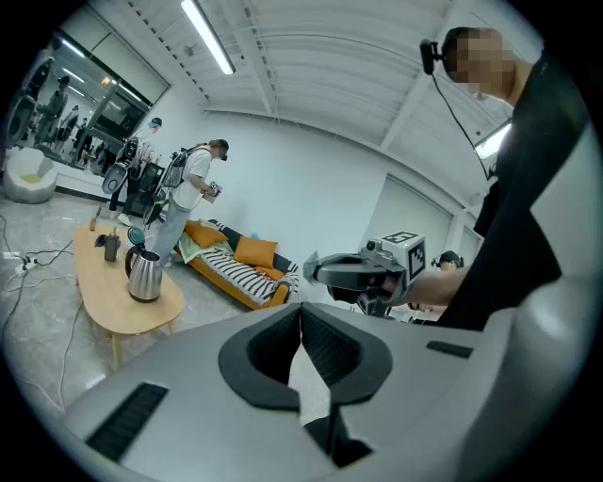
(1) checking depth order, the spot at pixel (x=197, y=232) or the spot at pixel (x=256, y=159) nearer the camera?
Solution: spot at pixel (x=197, y=232)
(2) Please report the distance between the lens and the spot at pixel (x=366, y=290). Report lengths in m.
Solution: 0.21
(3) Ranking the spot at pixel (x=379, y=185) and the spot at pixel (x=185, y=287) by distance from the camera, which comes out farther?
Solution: spot at pixel (x=379, y=185)
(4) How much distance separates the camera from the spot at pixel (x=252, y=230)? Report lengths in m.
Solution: 1.96
